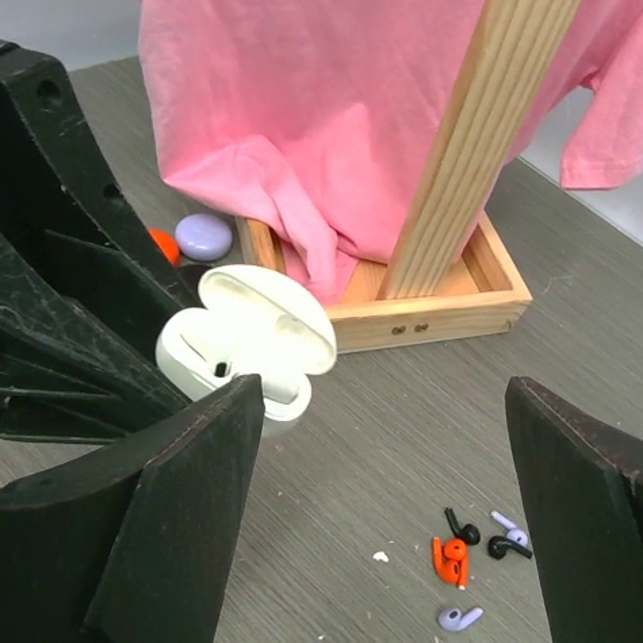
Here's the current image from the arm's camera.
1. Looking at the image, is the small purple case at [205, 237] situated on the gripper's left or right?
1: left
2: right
1
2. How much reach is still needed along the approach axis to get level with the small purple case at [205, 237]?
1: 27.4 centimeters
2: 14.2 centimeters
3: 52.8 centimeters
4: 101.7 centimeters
1
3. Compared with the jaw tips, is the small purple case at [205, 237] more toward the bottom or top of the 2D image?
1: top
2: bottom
1
